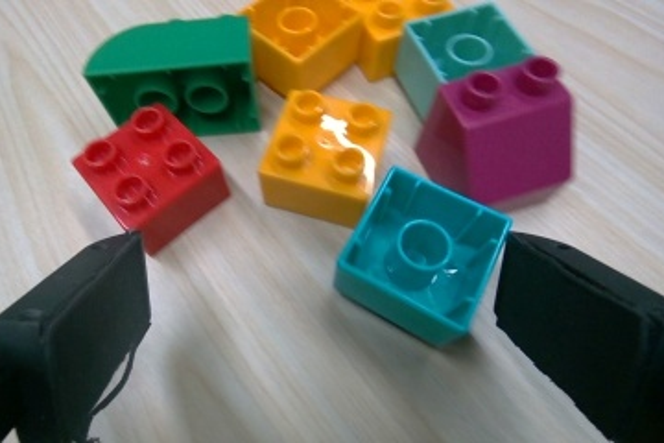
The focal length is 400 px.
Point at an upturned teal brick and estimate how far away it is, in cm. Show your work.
Location: (423, 253)
Edges: (392, 321), (451, 190)
Size in the image = sqrt((451 - 392)**2 + (321 - 190)**2) = 144 px
Physical size ~ 3.7 cm
Depth = focal length * physical size / size in the image = 400 * 3.7 / 144 = 10.3 cm
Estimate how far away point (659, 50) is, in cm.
14.7
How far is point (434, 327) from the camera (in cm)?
9.5
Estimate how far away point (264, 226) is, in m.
0.123
